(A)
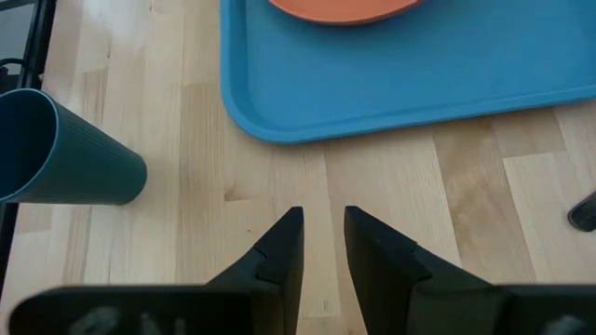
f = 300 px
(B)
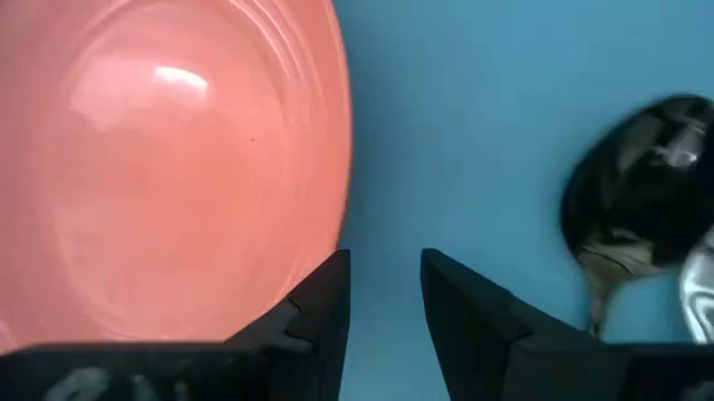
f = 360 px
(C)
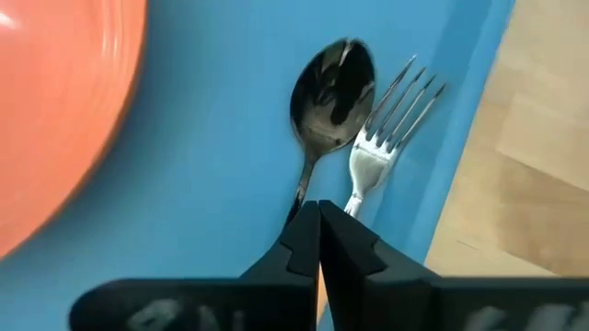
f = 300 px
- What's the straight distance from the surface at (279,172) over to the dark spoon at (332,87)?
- 4.9 cm.
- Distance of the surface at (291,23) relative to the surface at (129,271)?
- 15.1 cm.
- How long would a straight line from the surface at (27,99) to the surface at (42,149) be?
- 2.7 cm.
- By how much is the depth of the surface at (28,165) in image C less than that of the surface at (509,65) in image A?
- 11.3 cm.
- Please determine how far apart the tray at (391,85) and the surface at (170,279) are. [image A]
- 25.9 cm.
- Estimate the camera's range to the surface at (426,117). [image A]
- 23.3 cm.
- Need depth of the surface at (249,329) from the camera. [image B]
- 6.0 cm.
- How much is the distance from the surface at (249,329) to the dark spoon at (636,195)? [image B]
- 11.2 cm.
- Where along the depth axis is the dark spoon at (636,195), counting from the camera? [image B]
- 10.5 cm.
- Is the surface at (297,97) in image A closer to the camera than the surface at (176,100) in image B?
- No.
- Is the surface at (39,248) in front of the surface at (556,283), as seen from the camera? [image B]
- No.
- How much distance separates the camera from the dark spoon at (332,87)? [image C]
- 14.1 cm.
